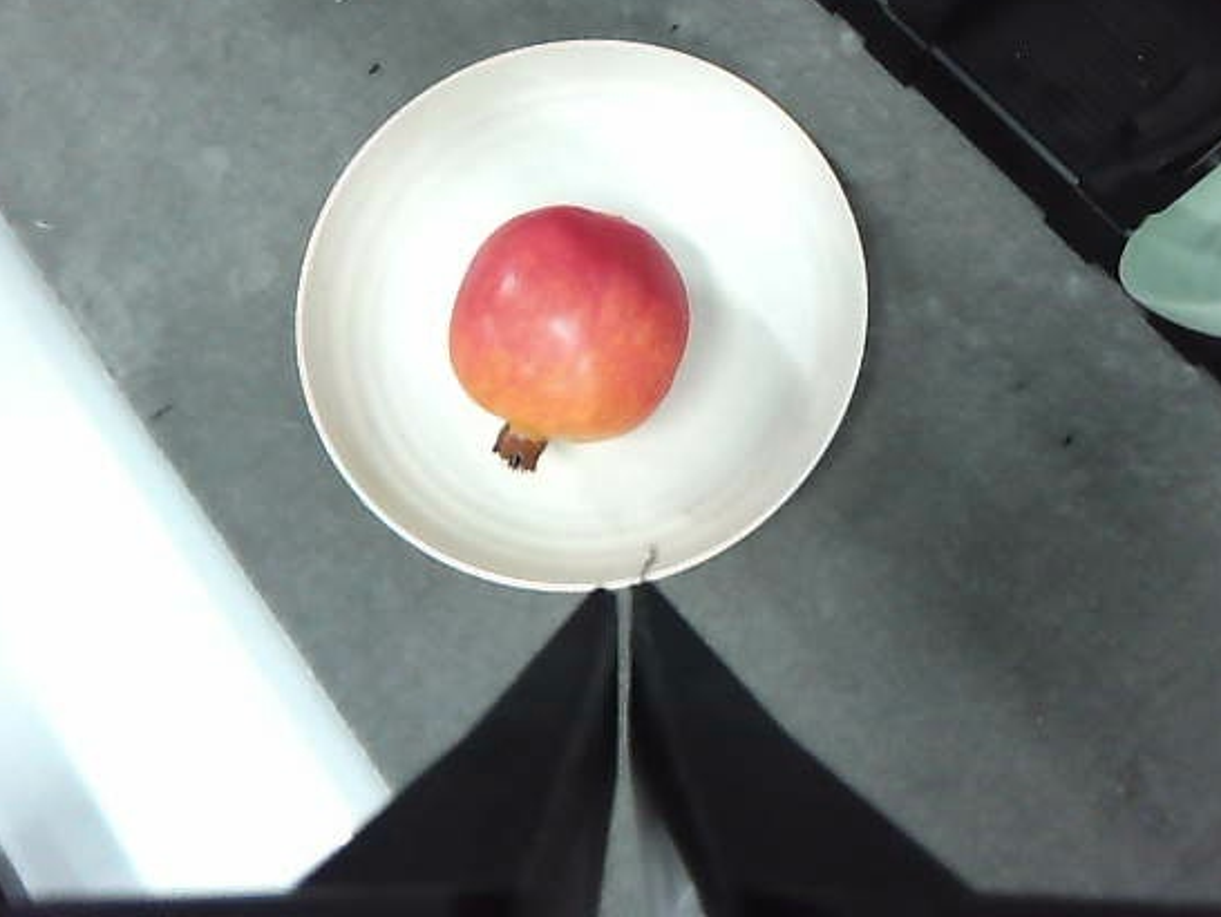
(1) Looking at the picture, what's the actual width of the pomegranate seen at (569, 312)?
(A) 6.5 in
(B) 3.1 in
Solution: B
